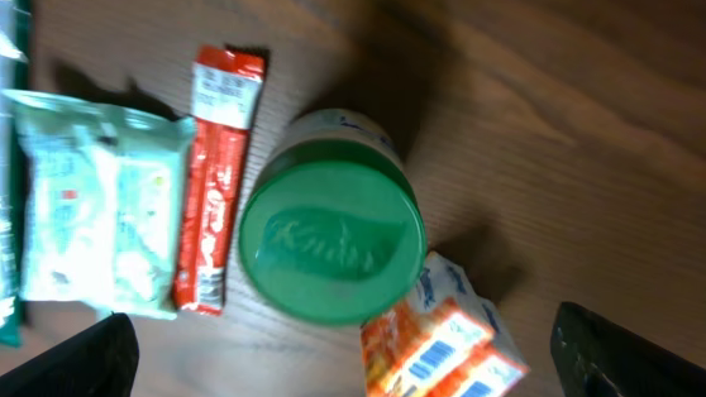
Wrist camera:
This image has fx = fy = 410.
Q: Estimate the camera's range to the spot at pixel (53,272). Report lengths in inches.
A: 8.3 in
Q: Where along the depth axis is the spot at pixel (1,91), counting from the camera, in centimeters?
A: 18.5 cm
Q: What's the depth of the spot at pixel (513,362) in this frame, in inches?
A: 8.1 in
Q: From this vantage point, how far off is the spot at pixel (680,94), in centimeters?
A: 20.7 cm
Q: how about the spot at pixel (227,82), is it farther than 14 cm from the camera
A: Yes
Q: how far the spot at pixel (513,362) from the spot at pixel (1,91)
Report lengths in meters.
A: 0.279 m
